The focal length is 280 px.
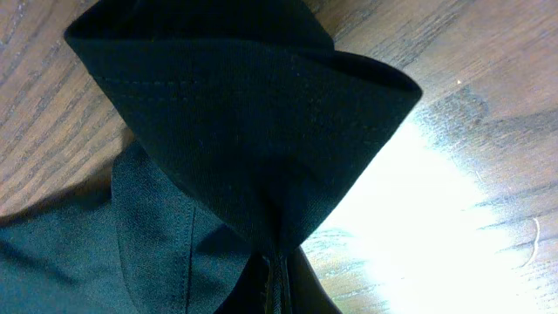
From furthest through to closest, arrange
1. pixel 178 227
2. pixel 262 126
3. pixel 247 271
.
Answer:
pixel 178 227 → pixel 262 126 → pixel 247 271

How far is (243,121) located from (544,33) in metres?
0.084

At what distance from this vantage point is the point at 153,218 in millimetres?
113

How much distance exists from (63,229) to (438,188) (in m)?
0.151

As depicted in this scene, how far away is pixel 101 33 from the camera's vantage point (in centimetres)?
7.7

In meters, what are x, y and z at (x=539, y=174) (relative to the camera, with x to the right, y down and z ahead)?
(0.089, 0.007, 0.095)

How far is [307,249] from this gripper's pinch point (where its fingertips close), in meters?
0.032

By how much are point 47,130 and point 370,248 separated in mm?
129

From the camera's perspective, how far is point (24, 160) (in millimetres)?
102

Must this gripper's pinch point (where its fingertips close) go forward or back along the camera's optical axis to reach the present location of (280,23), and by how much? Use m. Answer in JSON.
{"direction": "back", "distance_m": 0.021}

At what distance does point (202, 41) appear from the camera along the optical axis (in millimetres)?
77

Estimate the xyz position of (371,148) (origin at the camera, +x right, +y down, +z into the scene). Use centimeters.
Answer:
(3.1, -0.2, 9.1)

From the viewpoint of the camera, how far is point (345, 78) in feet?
0.260

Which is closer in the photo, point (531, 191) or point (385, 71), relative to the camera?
point (385, 71)

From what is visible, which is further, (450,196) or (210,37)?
(450,196)

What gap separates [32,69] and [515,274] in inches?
7.89

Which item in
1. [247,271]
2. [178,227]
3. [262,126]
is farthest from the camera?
[178,227]

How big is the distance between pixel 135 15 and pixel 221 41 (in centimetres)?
2.3

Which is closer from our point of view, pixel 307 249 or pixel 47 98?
pixel 47 98

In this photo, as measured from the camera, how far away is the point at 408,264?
0.125 m

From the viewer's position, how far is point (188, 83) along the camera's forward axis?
0.083 metres

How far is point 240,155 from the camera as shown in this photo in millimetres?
97

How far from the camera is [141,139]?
93 mm

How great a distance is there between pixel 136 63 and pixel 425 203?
108 mm

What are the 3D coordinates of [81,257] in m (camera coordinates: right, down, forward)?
(-0.089, 0.046, 0.127)

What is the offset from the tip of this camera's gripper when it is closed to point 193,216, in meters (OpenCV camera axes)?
(-0.033, -0.010, 0.018)

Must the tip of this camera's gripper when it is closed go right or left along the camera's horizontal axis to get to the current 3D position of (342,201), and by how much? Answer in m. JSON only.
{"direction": "right", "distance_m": 0.025}
